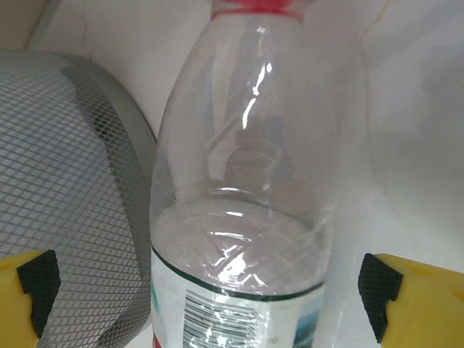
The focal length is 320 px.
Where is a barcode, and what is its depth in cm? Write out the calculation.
Pixel: (214, 324)
Opposite edges: (185, 318), (257, 323)
Apparent span = √((257 - 185)² + (323 - 318)²) = 72 px
Physical span ≈ 2.2 cm
Distance = focal length × physical span / apparent span = 320 × 2.2 / 72 = 9.8 cm
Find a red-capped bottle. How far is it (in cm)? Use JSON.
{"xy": [242, 195], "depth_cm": 9.7}
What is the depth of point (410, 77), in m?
0.10
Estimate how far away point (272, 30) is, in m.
0.10
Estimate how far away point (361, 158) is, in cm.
11.5
